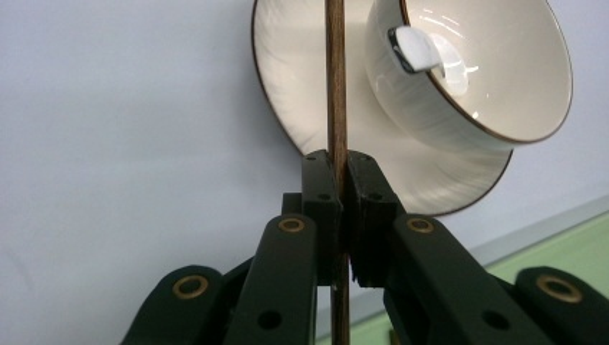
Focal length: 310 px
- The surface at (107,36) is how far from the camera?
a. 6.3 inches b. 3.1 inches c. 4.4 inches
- a. 6.3 inches
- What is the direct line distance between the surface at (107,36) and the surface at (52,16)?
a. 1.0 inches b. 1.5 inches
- a. 1.0 inches
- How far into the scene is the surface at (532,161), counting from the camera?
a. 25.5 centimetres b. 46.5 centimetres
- a. 25.5 centimetres
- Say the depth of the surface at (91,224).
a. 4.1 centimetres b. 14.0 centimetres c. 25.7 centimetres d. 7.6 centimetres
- b. 14.0 centimetres
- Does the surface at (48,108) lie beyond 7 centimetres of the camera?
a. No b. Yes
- b. Yes
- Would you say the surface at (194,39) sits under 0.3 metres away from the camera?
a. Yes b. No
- a. Yes
